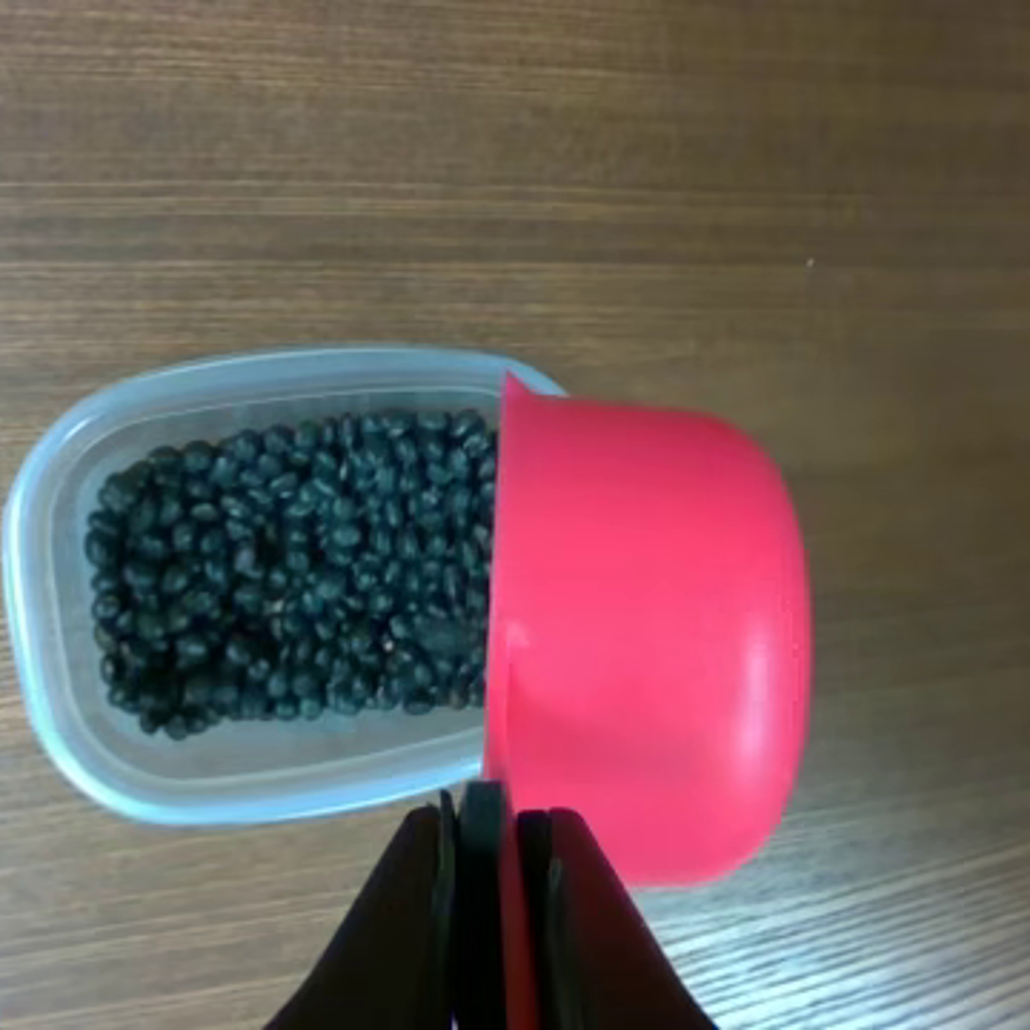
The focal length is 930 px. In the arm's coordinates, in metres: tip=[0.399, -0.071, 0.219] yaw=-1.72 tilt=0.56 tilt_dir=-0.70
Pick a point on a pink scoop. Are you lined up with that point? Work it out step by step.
Pink scoop: pixel (650, 630)
Spot straight below the gripper: (494, 853)
Offset right in the image ≈ 0.032 m
Offset up in the image ≈ 0.020 m
Image right, in the arm's axes = (cos(yaw), sin(yaw)) = (cos(-1.72), sin(-1.72)) = (-0.149, -0.989)
Image up, in the arm's axes = (-sin(yaw), cos(yaw)) = (0.989, -0.149)
Move = offset right · image right + offset up · image up = 0.032 · (-0.149, -0.989) + 0.020 · (0.989, -0.149) = (0.015, -0.035) m
Goal = tip + move = (0.399, -0.071) + (0.015, -0.035) = (0.414, -0.106) m
Length of the move = √(0.015² + (-0.035)²) = 0.038 m
Lined up (within 0.02 m)? 0.038 ≥ 0.02, so no
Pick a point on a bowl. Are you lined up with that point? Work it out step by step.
Bowl: pixel (261, 771)
Spot straight below the gripper: (494, 853)
Offset right in the image ≈ -0.012 m
Offset up in the image ≈ -0.030 m (measured parallel to the ground, though from here the point appears above the landing spot)
Image right, in the arm's axes = (cos(yaw), sin(yaw)) = (cos(-1.72), sin(-1.72)) = (-0.149, -0.989)
Image up, in the arm's axes = (-sin(yaw), cos(yaw)) = (0.989, -0.149)
Move = offset right · image right + offset up · image up = -0.012 · (-0.149, -0.989) + (-0.030) · (0.989, -0.149) = (-0.028, 0.016) m
Goal = tip + move = (0.399, -0.071) + (-0.028, 0.016) = (0.371, -0.055) m
Length of the move = √((-0.028)² + 0.016²) = 0.032 m
Lined up (within 0.02 m)? 0.032 ≥ 0.02, so no
